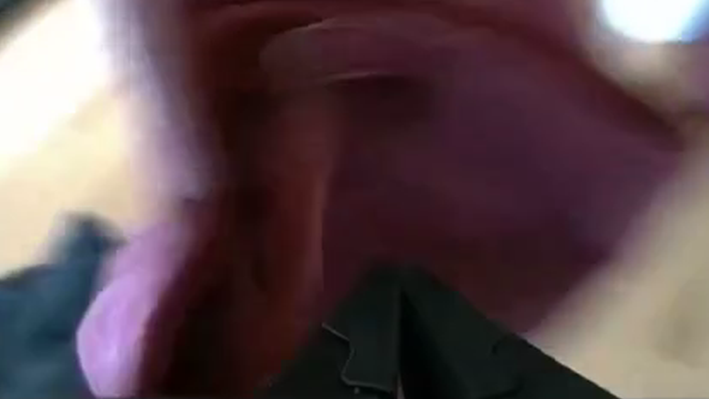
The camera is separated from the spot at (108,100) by 0.44 m.
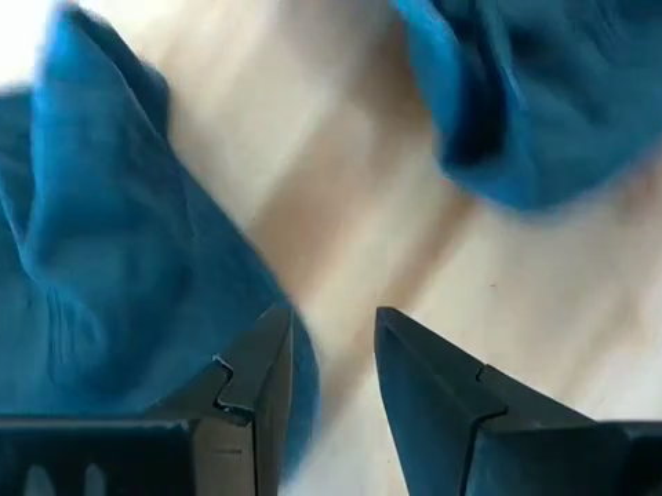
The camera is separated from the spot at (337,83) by 0.21 m.
